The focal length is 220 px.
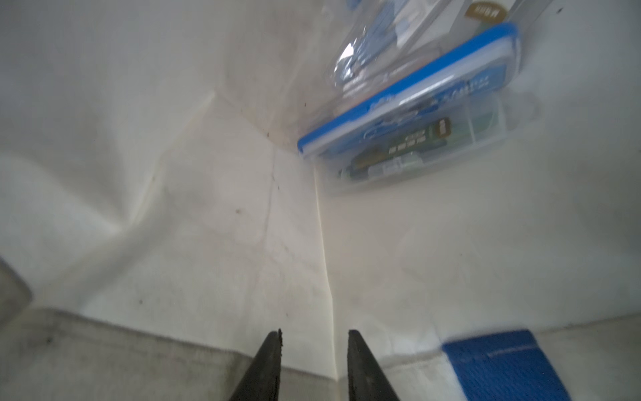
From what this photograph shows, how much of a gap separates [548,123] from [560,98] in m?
0.013

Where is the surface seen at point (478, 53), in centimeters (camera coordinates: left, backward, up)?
(-9.5, -12.8, 8.2)

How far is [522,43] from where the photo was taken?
0.452 feet

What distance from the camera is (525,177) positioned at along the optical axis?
13.7 cm

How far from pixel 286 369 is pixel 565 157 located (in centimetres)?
21.7

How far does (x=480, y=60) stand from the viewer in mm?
129

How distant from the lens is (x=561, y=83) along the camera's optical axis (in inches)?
4.95

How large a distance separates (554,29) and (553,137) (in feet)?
0.188

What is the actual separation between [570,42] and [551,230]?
97 millimetres

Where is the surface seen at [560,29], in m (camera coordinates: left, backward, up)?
(-0.139, -0.126, 0.094)

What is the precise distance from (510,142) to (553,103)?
2.5cm

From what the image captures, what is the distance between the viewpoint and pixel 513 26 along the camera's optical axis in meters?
0.120

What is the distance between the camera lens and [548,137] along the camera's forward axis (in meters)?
0.129

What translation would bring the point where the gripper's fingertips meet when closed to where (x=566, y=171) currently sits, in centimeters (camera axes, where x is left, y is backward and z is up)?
(-14.0, -2.9, 7.0)

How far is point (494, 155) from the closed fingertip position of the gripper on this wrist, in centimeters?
15.5

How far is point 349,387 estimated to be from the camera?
93 mm

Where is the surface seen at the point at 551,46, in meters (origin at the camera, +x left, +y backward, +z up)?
(-0.137, -0.129, 0.086)

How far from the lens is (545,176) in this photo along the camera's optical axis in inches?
5.13

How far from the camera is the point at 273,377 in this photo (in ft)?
0.252

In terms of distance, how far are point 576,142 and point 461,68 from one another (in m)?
0.071
